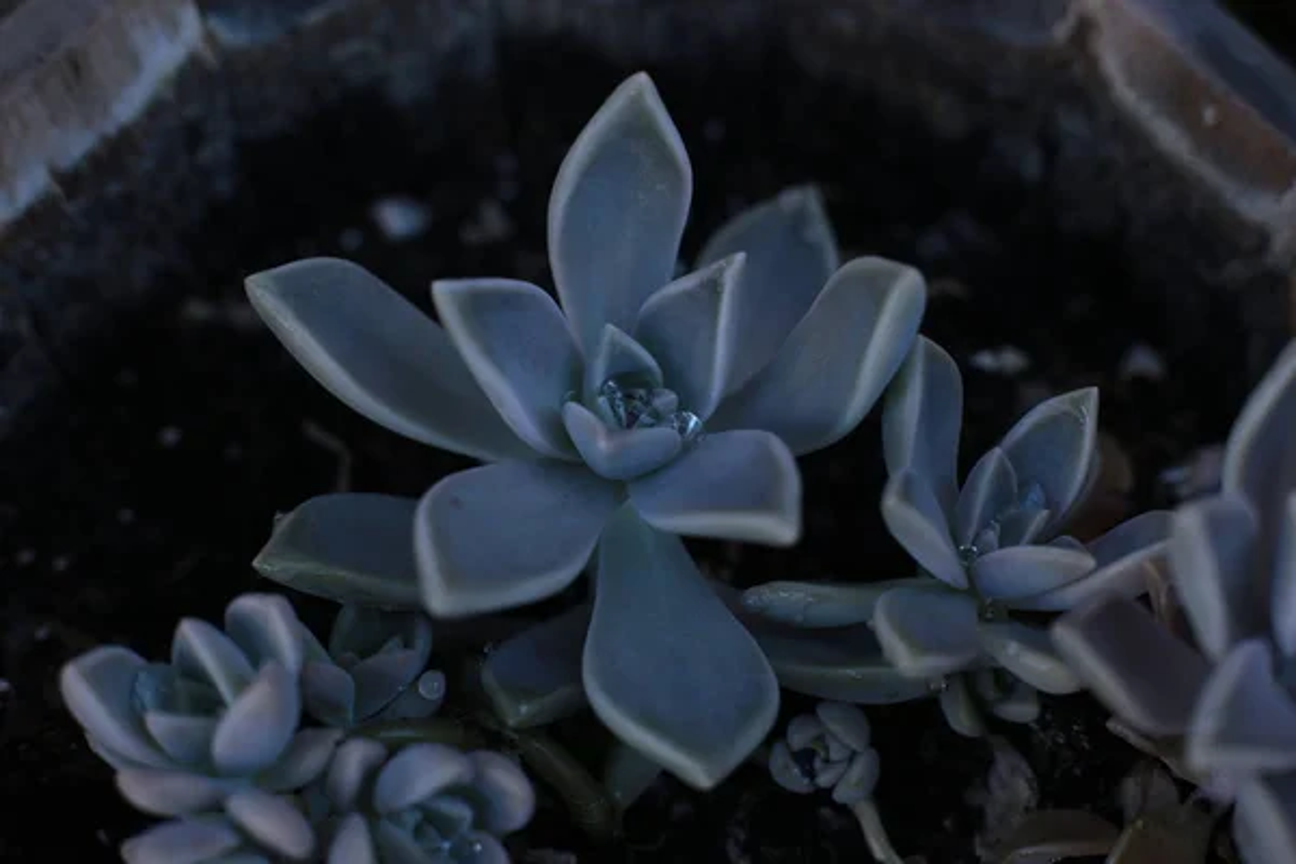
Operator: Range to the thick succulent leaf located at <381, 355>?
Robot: 29.0 cm.
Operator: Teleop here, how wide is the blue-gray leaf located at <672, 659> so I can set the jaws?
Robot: 2.2 cm.
